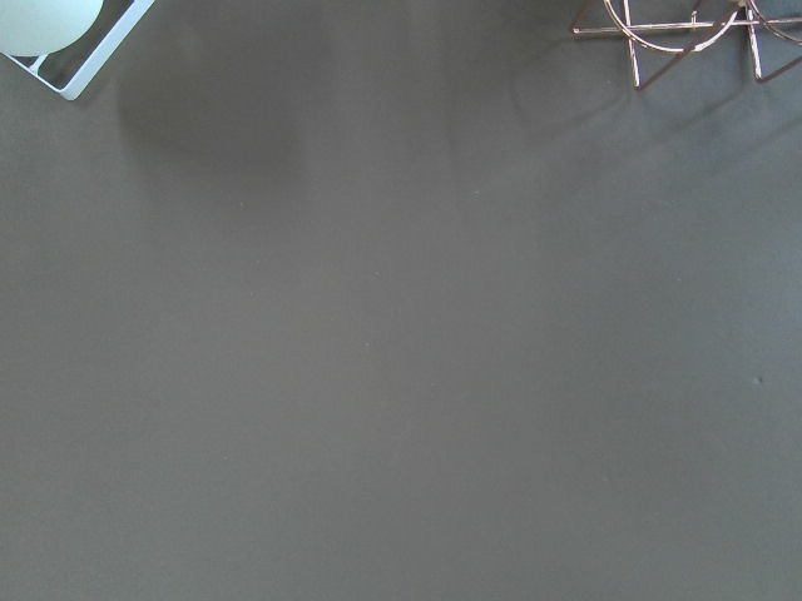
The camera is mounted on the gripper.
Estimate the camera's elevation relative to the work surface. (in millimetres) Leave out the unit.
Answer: 384
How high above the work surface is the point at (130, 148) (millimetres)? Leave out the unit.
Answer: 0
